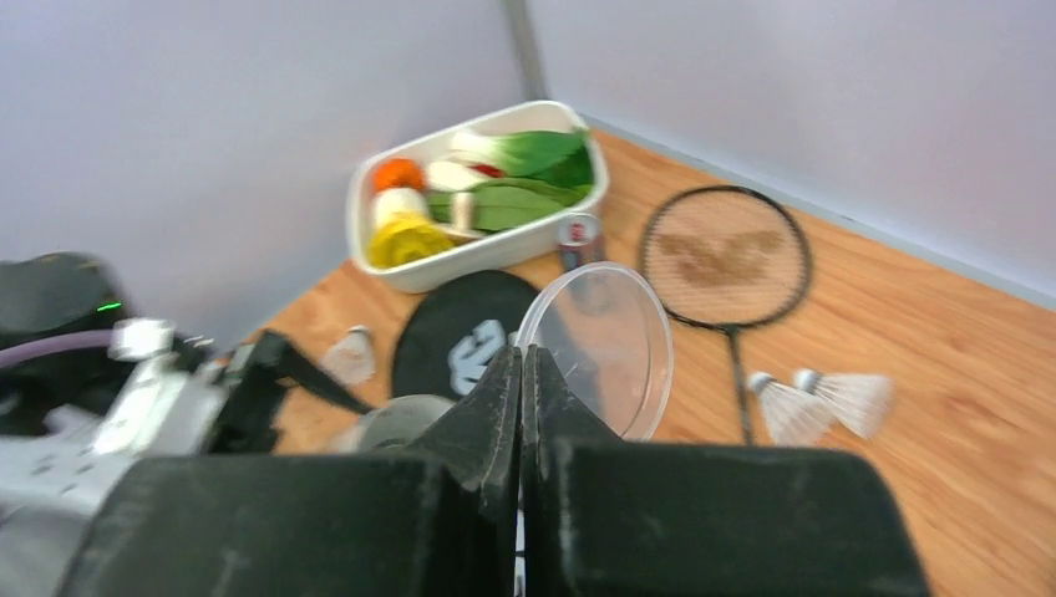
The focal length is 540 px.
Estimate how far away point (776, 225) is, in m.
0.675
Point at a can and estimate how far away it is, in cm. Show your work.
Position in the image: (580, 245)
Opposite edges: (558, 243), (602, 238)
Size in the image = sqrt((602 - 558)^2 + (243 - 238)^2) = 44 px
True size ≈ 4.8 cm
Depth = focal length * true size / size in the image = 540 * 4.8 / 44 = 58.9 cm
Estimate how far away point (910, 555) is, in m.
0.031
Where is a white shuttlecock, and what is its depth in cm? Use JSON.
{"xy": [856, 394], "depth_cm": 48.0}
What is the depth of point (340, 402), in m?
0.366
